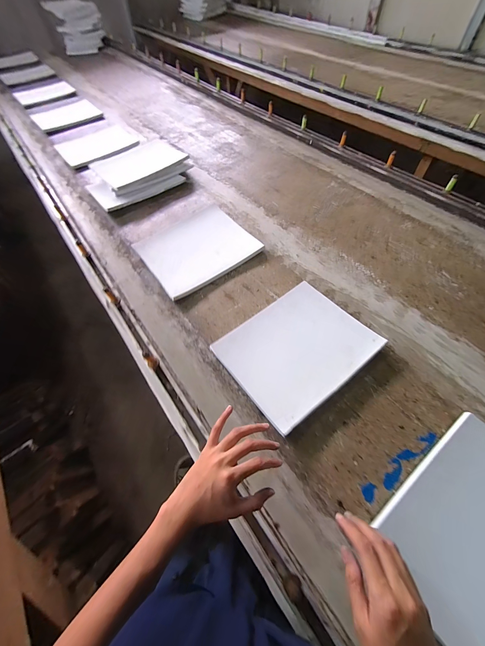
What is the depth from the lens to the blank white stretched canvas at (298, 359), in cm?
51.8
